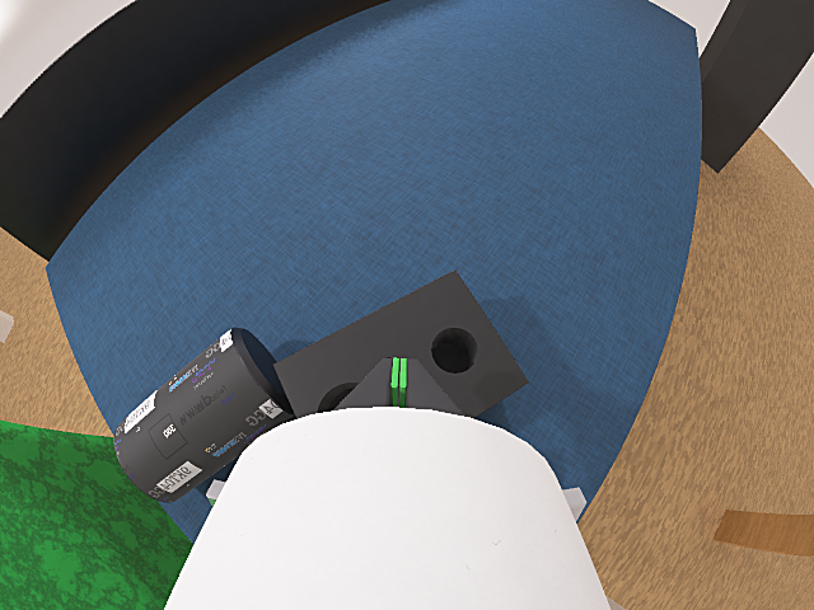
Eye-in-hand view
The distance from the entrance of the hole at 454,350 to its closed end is 33 mm.
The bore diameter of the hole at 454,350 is 25 mm.
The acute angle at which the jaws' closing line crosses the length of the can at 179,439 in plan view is 39 degrees.
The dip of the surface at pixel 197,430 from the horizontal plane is 28 degrees.
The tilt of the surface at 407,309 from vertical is 90 degrees.
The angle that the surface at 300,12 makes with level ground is 90 degrees.
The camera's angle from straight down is 21 degrees.
